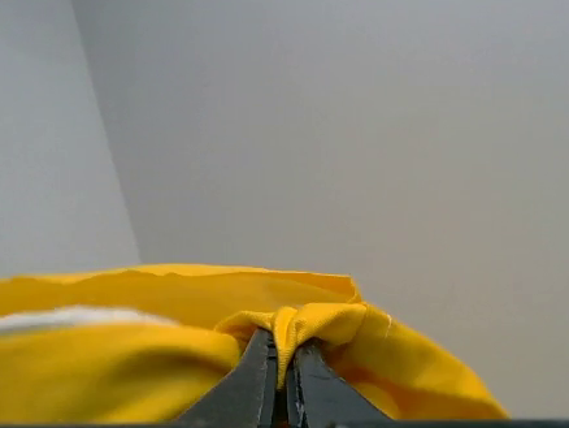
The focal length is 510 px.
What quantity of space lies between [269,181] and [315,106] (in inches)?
4.61

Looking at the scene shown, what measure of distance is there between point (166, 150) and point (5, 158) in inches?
8.36

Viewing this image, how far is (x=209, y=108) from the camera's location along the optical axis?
2.334ft

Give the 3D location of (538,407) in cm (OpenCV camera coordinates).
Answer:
(30.0, 22.8, 58.0)

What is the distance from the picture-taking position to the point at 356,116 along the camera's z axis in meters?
0.609

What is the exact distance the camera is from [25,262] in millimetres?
678

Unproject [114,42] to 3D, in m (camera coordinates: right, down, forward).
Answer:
(-0.249, -0.251, 0.772)

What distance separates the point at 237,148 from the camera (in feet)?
2.298

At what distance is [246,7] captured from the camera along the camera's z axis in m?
0.654

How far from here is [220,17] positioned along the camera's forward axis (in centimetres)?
67.5

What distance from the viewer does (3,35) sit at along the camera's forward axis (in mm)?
700

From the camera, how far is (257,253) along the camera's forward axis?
71.0 centimetres

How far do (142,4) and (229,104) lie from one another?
19.4 centimetres

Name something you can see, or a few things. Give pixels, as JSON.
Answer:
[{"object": "pillowcase", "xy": [361, 331]}]

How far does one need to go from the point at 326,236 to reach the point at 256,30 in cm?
27.1
